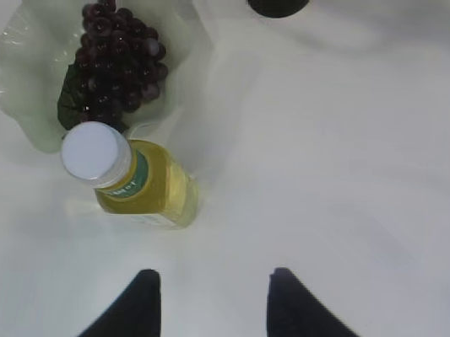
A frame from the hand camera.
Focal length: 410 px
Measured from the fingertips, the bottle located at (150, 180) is 20.4 cm away.
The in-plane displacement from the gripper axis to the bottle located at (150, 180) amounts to 4.5 cm left and 3.5 cm down.
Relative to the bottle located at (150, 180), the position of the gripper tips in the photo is lower.
